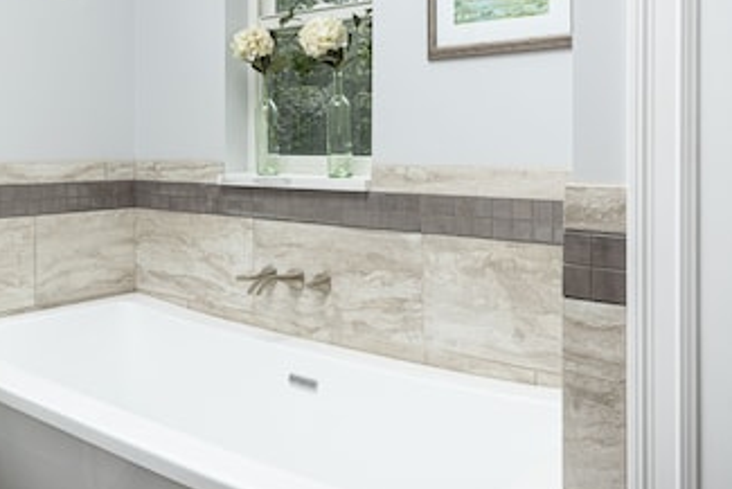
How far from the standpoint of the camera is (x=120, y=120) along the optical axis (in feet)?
9.35

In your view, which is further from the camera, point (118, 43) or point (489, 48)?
point (118, 43)

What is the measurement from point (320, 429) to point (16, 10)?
171 centimetres

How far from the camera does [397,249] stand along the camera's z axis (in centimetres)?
231

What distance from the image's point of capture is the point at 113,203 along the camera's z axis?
2.86m

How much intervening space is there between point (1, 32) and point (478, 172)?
1.64 meters

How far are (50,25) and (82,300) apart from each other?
1023 mm

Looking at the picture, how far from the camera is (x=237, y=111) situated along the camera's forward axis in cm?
273

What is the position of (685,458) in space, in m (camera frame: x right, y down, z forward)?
(0.46, 0.31, 1.27)

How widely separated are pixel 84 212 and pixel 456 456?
158 centimetres

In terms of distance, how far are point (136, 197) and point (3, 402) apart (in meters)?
1.25

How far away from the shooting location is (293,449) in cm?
231

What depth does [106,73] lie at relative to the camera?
109 inches

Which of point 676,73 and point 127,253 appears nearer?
point 676,73

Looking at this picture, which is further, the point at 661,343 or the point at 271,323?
the point at 271,323

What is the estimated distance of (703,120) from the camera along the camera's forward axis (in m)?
1.20

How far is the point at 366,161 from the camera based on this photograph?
2.51 metres

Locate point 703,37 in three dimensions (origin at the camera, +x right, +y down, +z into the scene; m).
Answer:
(0.49, -0.31, 1.19)

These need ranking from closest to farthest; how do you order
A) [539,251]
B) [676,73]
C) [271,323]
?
[676,73], [539,251], [271,323]

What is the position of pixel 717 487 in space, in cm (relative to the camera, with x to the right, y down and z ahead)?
(50, 35, 126)

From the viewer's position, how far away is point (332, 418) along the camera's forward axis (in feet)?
7.41

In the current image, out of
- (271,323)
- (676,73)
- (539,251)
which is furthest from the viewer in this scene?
(271,323)

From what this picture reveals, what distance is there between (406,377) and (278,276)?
0.58m
